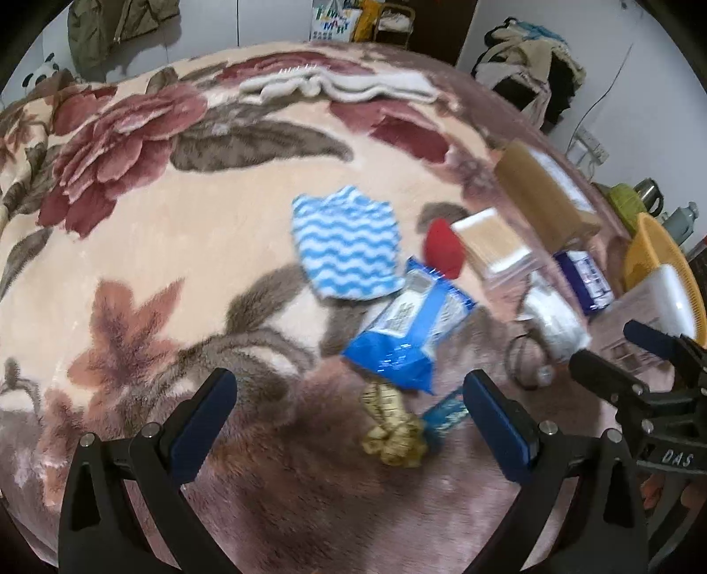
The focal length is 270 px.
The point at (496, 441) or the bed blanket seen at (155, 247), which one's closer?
The point at (496, 441)

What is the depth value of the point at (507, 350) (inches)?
About 8.7 in

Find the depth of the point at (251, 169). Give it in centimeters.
About 29.8 cm

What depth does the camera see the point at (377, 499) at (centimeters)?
About 15.7 cm

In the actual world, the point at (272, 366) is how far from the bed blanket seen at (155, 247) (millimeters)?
About 195 mm

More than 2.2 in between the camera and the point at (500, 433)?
Yep

